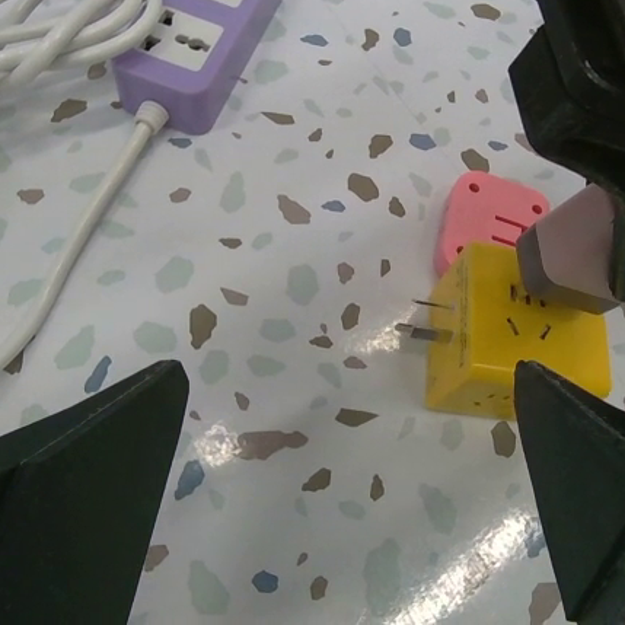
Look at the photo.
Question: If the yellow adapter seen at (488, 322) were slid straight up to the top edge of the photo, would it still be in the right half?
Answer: yes

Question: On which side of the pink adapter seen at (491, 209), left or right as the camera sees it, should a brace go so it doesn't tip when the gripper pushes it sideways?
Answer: right

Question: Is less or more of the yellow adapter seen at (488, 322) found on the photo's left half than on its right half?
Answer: less

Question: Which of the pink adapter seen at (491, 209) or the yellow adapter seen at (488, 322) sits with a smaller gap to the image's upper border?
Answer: the pink adapter

